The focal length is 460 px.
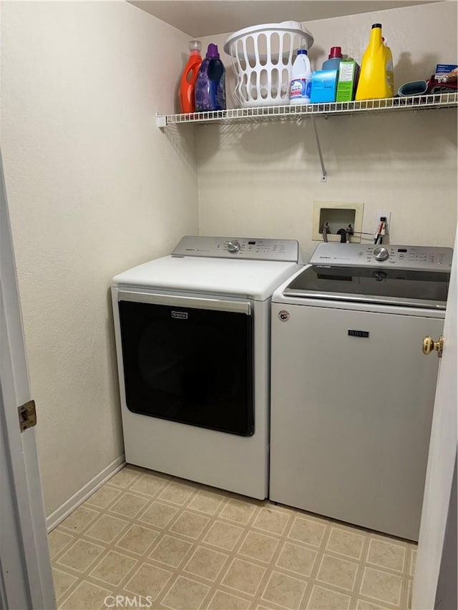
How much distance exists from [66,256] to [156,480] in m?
1.08

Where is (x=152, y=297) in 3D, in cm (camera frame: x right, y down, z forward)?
(-31, -3, 186)

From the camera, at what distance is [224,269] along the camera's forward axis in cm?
199

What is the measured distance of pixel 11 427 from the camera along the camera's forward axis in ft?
2.84

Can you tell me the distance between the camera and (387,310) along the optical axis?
5.08 ft

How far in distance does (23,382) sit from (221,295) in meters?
0.96

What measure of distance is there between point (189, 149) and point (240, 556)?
1.94 meters

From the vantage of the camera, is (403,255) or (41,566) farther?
(403,255)

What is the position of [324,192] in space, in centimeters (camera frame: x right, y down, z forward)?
(47, -56, 226)

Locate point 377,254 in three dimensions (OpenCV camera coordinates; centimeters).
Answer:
(65, -22, 199)

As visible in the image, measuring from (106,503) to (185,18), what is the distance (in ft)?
7.17

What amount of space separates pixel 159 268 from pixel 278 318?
0.63 m

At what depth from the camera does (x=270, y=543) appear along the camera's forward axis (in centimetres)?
171

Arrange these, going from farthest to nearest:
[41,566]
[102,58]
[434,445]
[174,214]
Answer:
[174,214]
[102,58]
[434,445]
[41,566]

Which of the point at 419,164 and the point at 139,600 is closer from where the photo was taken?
the point at 139,600

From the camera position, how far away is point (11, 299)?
848 mm

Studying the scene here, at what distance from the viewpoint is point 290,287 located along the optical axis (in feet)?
5.66

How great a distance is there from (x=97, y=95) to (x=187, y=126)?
27.0 inches

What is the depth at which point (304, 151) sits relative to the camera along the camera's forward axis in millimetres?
2264

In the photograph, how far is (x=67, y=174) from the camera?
1.70m

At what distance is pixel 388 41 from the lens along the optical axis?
199cm

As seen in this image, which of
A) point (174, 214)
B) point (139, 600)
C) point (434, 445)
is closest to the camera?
point (434, 445)
